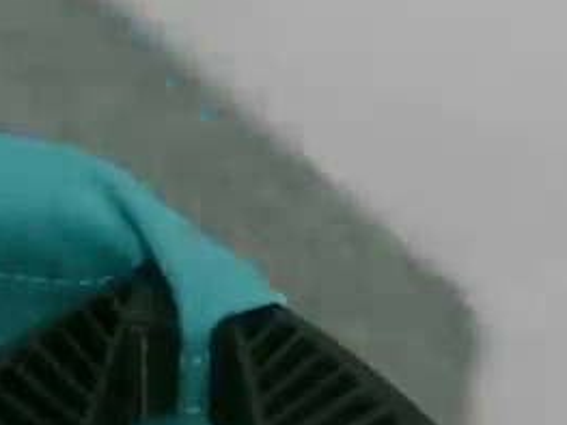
Please tell me the depth of point (432, 50) as seen from the camera. Reply in plain English.
23.7 inches.

Please tell me the depth of point (365, 255) as seen from the camera. Reply in plain English.
26.9 inches.

Please tell me the depth of point (315, 177) as seen from the camera. Reply in plain English.
26.4 inches.

Please tell me the depth of point (492, 197) as seen from the camera. Reply in plain English.
26.9 inches.

Please tell me the depth of point (378, 367) as seen from the camera. Reply in plain English.
25.5 inches.

